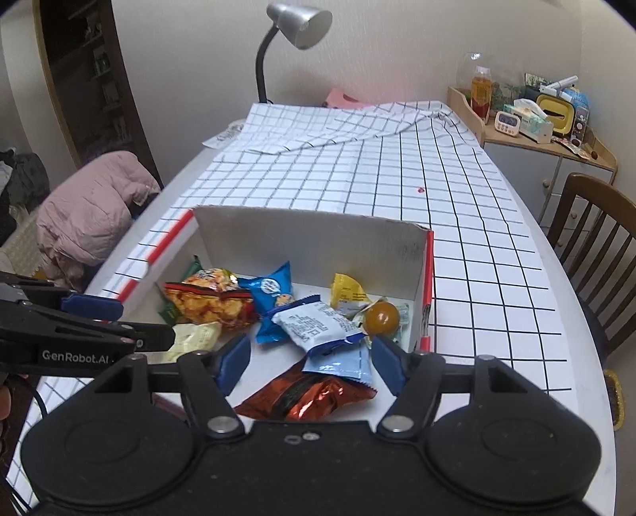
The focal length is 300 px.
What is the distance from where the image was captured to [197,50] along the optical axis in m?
0.814

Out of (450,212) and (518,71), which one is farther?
(518,71)

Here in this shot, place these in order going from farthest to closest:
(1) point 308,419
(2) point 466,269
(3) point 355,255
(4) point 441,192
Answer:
(4) point 441,192 > (2) point 466,269 > (3) point 355,255 > (1) point 308,419

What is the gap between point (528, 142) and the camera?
63.6 cm

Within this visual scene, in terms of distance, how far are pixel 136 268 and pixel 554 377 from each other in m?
0.621

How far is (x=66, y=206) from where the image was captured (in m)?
0.787

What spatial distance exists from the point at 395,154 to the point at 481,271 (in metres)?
0.386

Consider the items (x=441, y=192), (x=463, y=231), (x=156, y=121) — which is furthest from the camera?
(x=156, y=121)

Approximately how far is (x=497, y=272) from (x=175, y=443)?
0.423m

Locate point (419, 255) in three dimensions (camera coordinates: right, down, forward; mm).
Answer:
(110, -16, 292)

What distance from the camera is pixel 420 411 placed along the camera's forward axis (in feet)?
0.199

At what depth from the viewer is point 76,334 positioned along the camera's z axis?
10.1 centimetres

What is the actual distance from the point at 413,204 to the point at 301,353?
1.076ft

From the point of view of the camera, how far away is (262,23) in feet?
2.432

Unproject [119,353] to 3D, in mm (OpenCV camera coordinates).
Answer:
(-92, 39, 115)

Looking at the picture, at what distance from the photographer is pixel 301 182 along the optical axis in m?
0.570

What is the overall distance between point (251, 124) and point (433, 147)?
0.537 m

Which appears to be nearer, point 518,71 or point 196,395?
point 196,395

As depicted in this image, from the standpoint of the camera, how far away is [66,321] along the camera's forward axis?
0.351ft

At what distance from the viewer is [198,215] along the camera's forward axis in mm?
344

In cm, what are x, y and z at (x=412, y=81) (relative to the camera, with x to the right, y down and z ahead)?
(34.8, -66.4, 84.0)

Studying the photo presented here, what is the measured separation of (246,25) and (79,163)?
1.683 meters

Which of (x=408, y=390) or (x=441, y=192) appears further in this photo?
(x=441, y=192)
